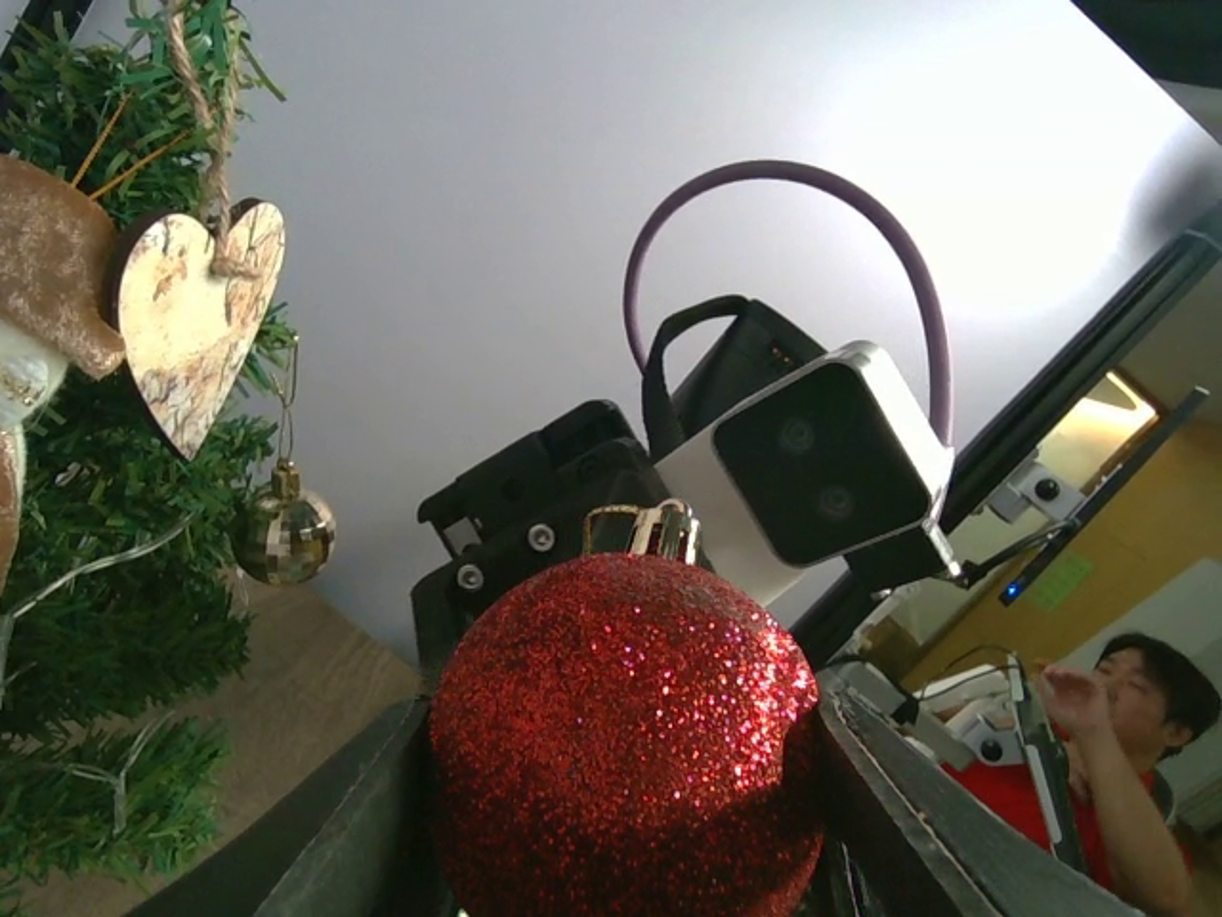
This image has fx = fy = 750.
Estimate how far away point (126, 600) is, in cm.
24.6
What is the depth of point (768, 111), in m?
0.740
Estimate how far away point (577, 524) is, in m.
0.179
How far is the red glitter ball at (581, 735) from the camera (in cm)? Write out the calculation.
True size ≈ 4.0 cm
Edges: (432, 735), (816, 735)
Size in pixels = 816 − 432 = 384 px
Distance = focal length × true size ÷ size in pixels = 750 × 4.0 ÷ 384 = 7.8 cm
